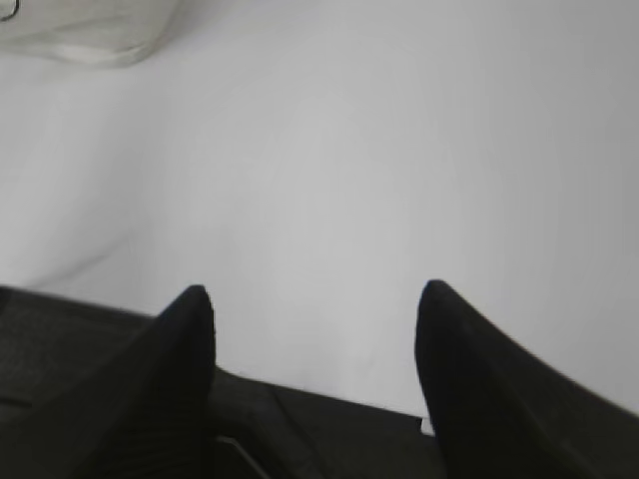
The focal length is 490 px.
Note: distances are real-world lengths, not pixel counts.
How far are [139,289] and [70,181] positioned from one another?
0.316 ft

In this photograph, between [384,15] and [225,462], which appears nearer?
[225,462]

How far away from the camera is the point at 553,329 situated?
284 mm

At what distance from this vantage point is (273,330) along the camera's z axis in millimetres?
290

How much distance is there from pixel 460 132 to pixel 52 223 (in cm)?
27.9

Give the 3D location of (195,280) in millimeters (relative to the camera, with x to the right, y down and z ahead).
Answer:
(-78, 37, 304)

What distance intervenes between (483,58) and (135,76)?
257 millimetres

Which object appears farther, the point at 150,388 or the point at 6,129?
the point at 6,129

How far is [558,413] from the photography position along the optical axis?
0.222 ft

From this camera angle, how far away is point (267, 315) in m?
0.293

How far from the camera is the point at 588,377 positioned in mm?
273

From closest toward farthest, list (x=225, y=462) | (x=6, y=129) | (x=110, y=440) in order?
(x=110, y=440)
(x=225, y=462)
(x=6, y=129)

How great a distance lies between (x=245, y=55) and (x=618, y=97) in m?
0.268

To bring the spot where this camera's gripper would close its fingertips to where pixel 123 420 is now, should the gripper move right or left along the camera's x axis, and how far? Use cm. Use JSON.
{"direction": "left", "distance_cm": 2.6}

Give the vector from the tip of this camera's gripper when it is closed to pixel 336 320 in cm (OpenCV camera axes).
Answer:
(1.0, 3.4, 17.0)

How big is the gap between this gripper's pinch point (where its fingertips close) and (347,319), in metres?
0.174

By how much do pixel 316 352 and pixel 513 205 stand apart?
0.513ft

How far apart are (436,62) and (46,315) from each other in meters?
0.311

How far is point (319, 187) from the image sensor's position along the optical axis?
1.069 feet

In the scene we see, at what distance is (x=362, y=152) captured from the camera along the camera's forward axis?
334mm

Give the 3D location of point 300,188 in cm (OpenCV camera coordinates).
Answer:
(-1.4, -2.2, 32.6)

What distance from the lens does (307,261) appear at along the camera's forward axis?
30.6 cm

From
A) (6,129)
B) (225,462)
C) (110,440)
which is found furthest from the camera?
(6,129)

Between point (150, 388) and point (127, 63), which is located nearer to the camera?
point (150, 388)

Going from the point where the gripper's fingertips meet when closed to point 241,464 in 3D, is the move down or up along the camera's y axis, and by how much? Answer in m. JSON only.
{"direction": "down", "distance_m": 0.103}

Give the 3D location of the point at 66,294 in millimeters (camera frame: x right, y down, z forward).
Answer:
(-157, 45, 303)

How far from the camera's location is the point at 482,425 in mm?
80
